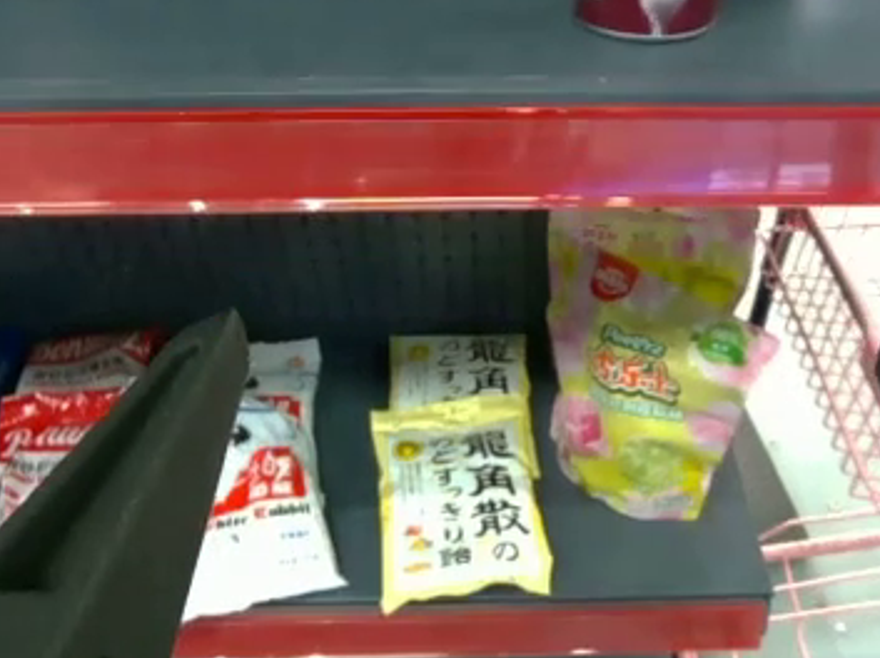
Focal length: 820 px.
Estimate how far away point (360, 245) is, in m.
0.703
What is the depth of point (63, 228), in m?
0.688
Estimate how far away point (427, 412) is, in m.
0.699
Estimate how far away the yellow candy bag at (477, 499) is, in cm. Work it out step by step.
Physical size ≈ 11.6 cm
Edge pixels: (381, 510), (532, 493)
Apparent size = √((532 − 381)² + (510 − 493)²) = 152 px
Distance = focal length × physical size / apparent size = 820 × 11.6 / 152 = 62.6 cm
